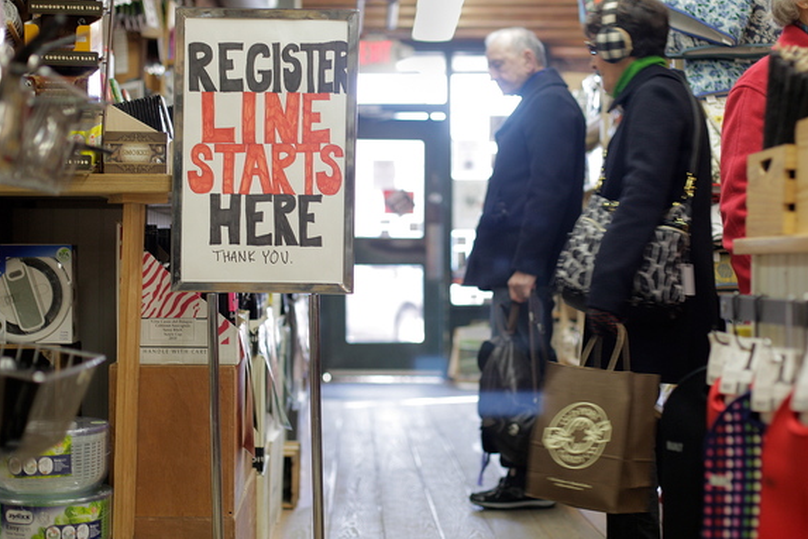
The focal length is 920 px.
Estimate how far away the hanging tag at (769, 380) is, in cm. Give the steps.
Edges: (771, 347), (762, 413)
Actual size ≈ 9.5 cm
Size in the image = √((771 − 762)² + (413 − 347)²) = 67 px
Distance from the camera = focal length × actual size ÷ size in the image = 920 × 9.5 ÷ 67 = 130.4 cm
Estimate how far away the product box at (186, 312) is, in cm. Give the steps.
Edges: (147, 251), (147, 364)
Actual size ≈ 25.0 cm
Size in the image = 364 − 251 = 113 px
Distance from the camera = focal length × actual size ÷ size in the image = 920 × 25.0 ÷ 113 = 203.5 cm
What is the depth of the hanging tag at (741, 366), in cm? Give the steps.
Edges: (744, 337), (733, 396)
Actual size ≈ 9.1 cm
Size in the image = √((744 − 733)² + (396 − 337)²) = 60 px
Distance from the camera = focal length × actual size ÷ size in the image = 920 × 9.1 ÷ 60 = 139.5 cm
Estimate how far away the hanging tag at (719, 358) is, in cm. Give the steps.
Edges: (726, 332), (708, 385)
Actual size ≈ 8.9 cm
Size in the image = √((726 − 708)² + (385 − 332)²) = 56 px
Distance from the camera = focal length × actual size ÷ size in the image = 920 × 8.9 ÷ 56 = 146.2 cm
